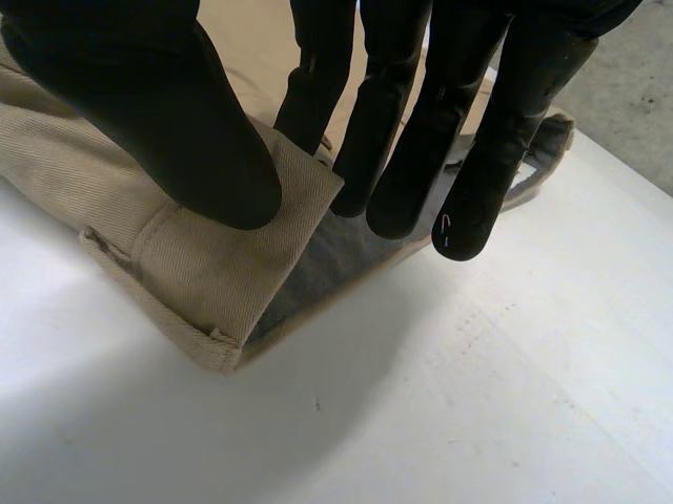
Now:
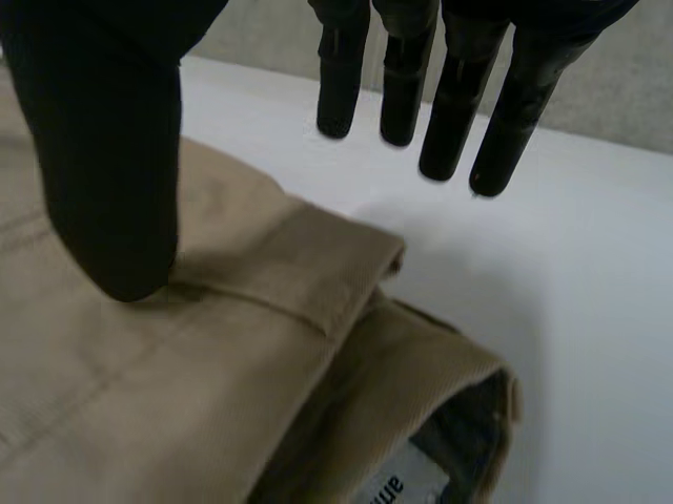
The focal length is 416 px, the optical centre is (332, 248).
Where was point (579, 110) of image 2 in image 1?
[649, 154]
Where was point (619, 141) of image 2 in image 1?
[666, 190]
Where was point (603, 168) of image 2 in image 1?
[646, 201]
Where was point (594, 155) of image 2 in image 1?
[644, 191]
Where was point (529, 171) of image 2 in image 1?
[597, 180]
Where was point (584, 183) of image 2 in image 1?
[631, 203]
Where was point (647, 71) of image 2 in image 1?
out of view
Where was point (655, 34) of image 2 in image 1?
out of view
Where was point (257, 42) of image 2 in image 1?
out of view
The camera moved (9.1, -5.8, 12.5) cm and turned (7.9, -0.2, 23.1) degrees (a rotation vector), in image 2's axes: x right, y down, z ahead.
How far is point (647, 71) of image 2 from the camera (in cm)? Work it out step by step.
Same point in image 1: out of view, so can't triangulate
Estimated depth ≈ 42.1 cm
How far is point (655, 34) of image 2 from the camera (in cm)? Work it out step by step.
Same point in image 1: out of view, so can't triangulate
Estimated depth ≈ 40.7 cm
